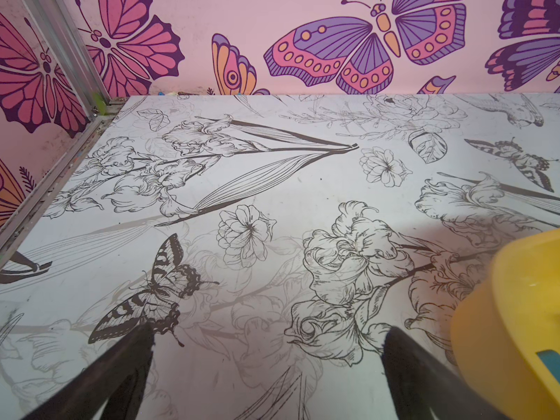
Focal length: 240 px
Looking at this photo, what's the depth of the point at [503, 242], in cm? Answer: 21.6 cm
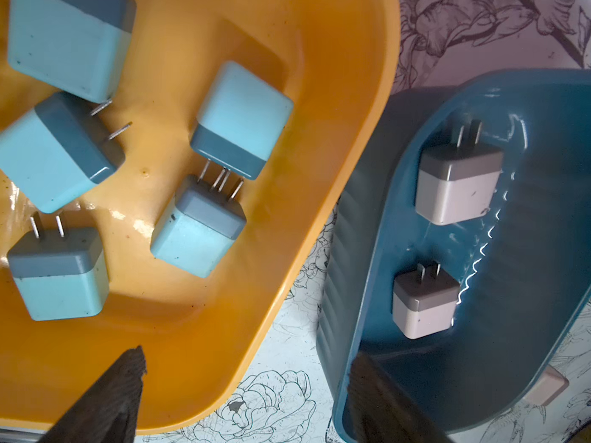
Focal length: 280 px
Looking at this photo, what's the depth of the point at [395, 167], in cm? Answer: 13.4 cm
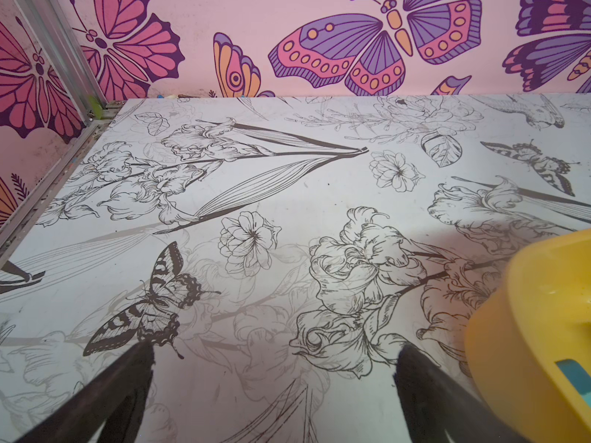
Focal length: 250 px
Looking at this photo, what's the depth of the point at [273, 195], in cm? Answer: 25.4 cm
